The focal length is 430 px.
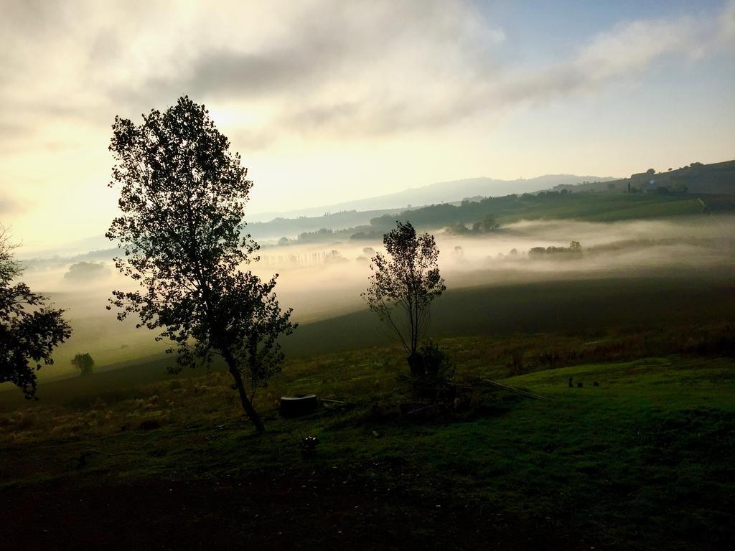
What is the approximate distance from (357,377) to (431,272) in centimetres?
2903

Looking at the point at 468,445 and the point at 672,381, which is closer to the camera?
the point at 468,445

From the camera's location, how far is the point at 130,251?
2505cm

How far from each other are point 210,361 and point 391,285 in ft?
56.4

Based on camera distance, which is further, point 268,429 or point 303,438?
point 268,429

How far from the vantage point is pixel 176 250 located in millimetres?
25844

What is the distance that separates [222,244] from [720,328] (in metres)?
66.0

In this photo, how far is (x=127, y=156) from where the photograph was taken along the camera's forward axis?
2542cm

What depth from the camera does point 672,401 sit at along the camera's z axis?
22500mm

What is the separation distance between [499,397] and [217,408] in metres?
30.9

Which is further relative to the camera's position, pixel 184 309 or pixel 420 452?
pixel 184 309

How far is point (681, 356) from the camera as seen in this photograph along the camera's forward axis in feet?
128

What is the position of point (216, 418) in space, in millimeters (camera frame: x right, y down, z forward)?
(-13196, 12507, 37844)

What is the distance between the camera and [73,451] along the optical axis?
2977 cm

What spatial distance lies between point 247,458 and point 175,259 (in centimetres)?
1212

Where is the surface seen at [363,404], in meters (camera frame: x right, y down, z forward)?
(-0.29, 9.56, 31.98)

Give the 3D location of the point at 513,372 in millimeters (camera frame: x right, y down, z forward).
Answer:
(15507, 10325, 46000)

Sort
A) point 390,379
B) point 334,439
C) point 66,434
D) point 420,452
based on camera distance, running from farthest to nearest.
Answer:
point 390,379 > point 66,434 > point 334,439 > point 420,452

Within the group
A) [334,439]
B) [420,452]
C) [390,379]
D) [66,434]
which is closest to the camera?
[420,452]

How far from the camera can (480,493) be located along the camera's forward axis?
1581cm

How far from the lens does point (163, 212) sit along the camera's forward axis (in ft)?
84.6

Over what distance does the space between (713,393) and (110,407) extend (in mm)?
67705

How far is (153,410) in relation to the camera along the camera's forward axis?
5362 cm
